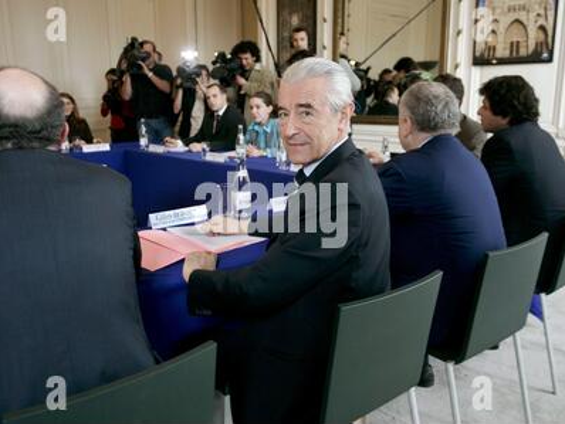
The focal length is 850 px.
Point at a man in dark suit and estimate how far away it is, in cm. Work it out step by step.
Position in the image: (301, 260)
Endpoints: (259, 421), (344, 73)
Size in the image = sqrt((344 - 259)^2 + (421 - 73)^2) = 358 px
True size ≈ 86.9 cm
Distance from the camera = focal length * true size / size in the image = 850 * 86.9 / 358 = 206.3 cm
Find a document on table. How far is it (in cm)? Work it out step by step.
Position in the image: (183, 246)
Endpoints: (142, 248), (261, 238)
Size in the image = sqrt((261 - 142)^2 + (248 - 238)^2) = 119 px
True size ≈ 33.2 cm
Distance from the camera = focal length * true size / size in the image = 850 * 33.2 / 119 = 237.1 cm
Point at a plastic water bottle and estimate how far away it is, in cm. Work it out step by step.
Position in the image: (242, 192)
Endpoints: (240, 217), (242, 159)
Size in the image = sqrt((242 - 240)^2 + (217 - 159)^2) = 58 px
True size ≈ 18.8 cm
Distance from the camera = focal length * true size / size in the image = 850 * 18.8 / 58 = 275.5 cm
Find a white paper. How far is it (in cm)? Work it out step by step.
Position in the image: (213, 238)
Endpoints: (168, 230), (263, 240)
Size in the image = sqrt((263 - 168)^2 + (240 - 230)^2) = 96 px
True size ≈ 26.9 cm
Distance from the camera = focal length * true size / size in the image = 850 * 26.9 / 96 = 238.2 cm
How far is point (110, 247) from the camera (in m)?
1.822
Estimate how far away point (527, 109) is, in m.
3.139
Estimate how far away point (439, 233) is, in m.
2.522
